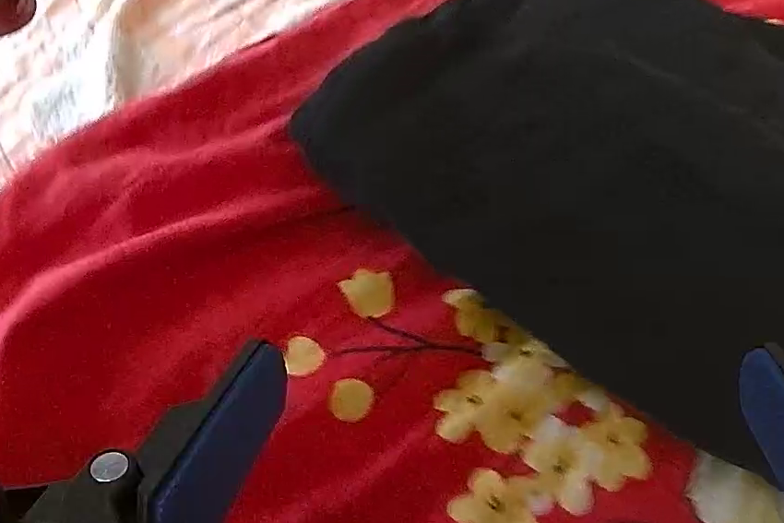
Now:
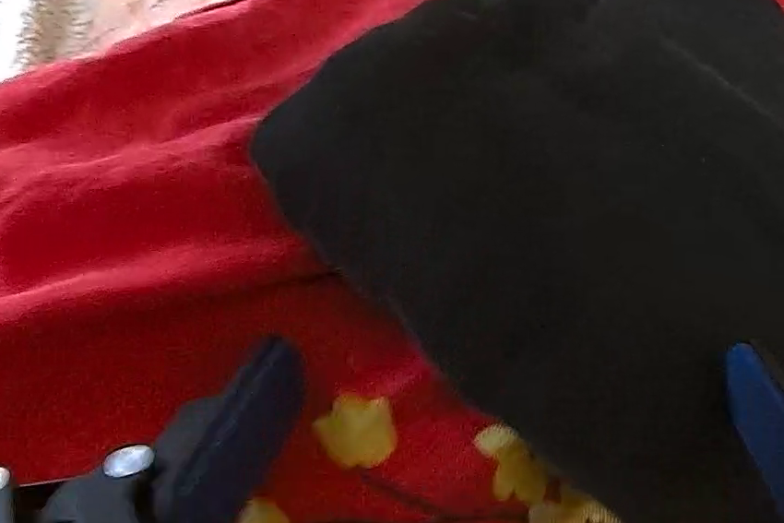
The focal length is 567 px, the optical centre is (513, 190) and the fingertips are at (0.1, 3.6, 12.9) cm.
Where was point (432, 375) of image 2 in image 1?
[419, 257]
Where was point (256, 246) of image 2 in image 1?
[298, 193]
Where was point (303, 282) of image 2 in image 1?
[330, 212]
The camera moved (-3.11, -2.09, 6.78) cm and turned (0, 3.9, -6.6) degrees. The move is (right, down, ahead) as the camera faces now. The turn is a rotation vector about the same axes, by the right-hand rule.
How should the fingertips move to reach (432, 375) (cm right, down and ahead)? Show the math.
Match in image 1: (419, 257)
Lens distortion: small
With the camera's turn undone = (419, 257) rotated by (0, -3.9, 6.6) degrees = (372, 244)
Shift in y = 244 − 375 = -131 px
Pixels from centre = 244 − 190 = 54 px
Depth = (focal length × move down − pixels from centre × move ahead) / shift = (567 × (-2.09) − 54 × 6.78) / (-131) = (-1185.03 − 366.12) / (-131) = -1551.15 / (-131) = 11.8 cm
Right of the camera ≈ -1.8 cm
Down from the camera ≈ 4.1 cm
Offset = (right, down, depth) − fingertips = (-1.8, 4.1, 11.8) − (0.1, 3.6, 12.9) = (-1.9, 0.5, -1.1) cm
Is that point where the fingertips would close? yes
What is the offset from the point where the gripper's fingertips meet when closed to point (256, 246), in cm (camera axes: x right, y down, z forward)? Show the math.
Match in image 1: (298, 193)
Lens distortion: too large to triangulate
Depth ≈ 11.2 cm
Right of the camera ≈ -5.5 cm
Down from the camera ≈ 1.2 cm
Offset = (right, down, depth) − fingertips = (-5.5, 1.2, 11.2) − (0.1, 3.6, 12.9) = (-5.6, -2.4, -1.7) cm
Is that point where the fingertips would close? no
